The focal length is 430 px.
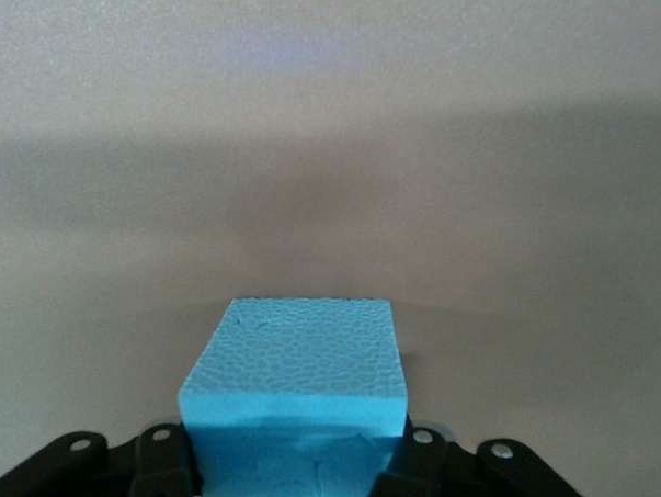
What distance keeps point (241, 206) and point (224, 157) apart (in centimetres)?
1.7

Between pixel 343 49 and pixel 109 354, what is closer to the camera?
pixel 343 49

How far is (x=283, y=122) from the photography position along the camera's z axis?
13.0 centimetres

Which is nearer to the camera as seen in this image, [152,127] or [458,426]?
[152,127]

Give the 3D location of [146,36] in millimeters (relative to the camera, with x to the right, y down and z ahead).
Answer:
(-53, -61, 122)

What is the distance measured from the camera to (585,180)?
0.134 m

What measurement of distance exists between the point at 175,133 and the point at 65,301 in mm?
81

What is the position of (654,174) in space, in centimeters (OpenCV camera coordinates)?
(10.2, -2.3, 13.3)

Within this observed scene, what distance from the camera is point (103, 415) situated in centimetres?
18.2

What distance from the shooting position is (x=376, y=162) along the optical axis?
0.441ft

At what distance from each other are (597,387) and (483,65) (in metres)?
0.131

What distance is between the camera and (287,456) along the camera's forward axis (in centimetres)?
10.8

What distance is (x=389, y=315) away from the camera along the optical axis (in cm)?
14.2

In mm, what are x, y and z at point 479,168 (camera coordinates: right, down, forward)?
(47, -25, 134)

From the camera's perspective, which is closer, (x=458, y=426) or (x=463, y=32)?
(x=463, y=32)

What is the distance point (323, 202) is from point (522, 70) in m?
0.071

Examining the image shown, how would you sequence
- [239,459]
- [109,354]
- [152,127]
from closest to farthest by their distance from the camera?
[239,459] → [152,127] → [109,354]

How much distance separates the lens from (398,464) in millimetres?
98

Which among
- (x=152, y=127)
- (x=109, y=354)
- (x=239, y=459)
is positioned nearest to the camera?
(x=239, y=459)

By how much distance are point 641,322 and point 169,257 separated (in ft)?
0.565

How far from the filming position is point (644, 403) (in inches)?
6.61

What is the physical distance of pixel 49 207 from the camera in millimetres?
145

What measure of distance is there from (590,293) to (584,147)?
0.172 ft
